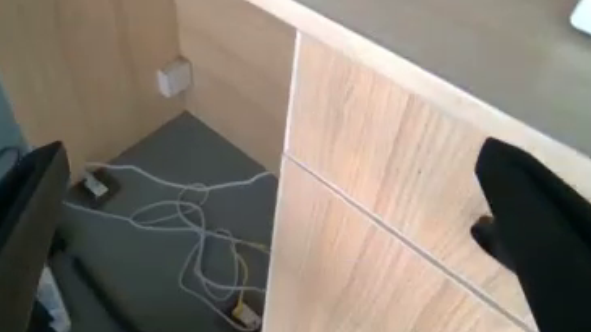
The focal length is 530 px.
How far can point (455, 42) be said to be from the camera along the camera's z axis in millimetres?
321

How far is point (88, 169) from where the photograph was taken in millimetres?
1416

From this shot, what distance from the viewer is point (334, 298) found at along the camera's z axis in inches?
21.89

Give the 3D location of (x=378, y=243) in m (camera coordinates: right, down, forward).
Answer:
(0.065, 0.064, 0.438)

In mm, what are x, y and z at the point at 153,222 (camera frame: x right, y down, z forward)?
(-361, 144, 1301)

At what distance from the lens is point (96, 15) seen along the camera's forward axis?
3.907 feet

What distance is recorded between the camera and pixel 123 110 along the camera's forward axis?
4.673ft

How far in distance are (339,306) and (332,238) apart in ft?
0.38

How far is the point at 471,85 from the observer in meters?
0.30

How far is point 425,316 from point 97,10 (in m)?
1.04

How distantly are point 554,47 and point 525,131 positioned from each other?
72 mm

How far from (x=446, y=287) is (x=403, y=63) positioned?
0.19 metres

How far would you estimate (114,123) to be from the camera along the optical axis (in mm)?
1421

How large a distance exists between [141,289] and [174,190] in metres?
0.28

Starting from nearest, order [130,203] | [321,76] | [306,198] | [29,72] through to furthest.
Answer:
1. [321,76]
2. [306,198]
3. [29,72]
4. [130,203]

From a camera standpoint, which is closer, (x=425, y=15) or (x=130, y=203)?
(x=425, y=15)

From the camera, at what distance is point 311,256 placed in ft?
1.75

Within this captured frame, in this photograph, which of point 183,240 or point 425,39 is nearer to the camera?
point 425,39

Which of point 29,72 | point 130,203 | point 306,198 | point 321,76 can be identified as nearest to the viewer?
point 321,76

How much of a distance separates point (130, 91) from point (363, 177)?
115.0 centimetres

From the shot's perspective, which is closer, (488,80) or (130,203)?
(488,80)

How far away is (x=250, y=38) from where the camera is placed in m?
1.20

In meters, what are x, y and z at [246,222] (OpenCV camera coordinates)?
(-0.123, 0.142, 1.303)
